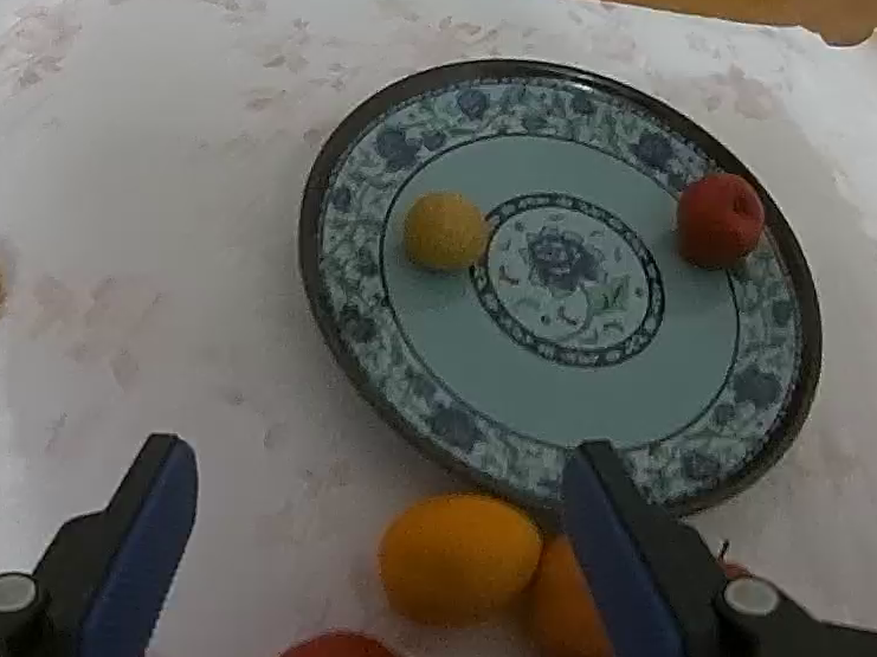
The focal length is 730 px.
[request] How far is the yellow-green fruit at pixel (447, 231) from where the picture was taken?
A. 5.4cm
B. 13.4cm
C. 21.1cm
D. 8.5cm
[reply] C
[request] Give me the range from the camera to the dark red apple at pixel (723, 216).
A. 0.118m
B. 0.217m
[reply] B
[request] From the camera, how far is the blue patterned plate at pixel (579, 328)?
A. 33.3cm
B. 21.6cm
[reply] B
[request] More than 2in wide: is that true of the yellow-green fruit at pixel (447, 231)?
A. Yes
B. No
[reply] B
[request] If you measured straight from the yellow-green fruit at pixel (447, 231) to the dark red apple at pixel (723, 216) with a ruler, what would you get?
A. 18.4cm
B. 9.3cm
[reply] B
